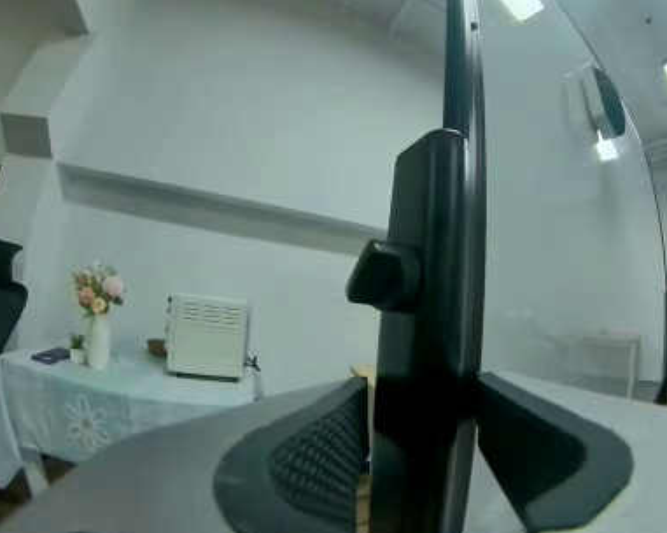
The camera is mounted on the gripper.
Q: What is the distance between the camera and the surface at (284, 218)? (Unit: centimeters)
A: I'd estimate 147.6 cm.
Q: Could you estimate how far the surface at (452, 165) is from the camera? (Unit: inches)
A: 3.4 in.
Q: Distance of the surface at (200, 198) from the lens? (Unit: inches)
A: I'd say 54.4 in.
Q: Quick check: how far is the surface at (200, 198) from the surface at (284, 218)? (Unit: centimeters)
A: Somewhere around 45.2 cm.
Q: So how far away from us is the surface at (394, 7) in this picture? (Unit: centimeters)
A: Around 146.1 cm.
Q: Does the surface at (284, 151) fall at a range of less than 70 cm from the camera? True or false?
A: False.
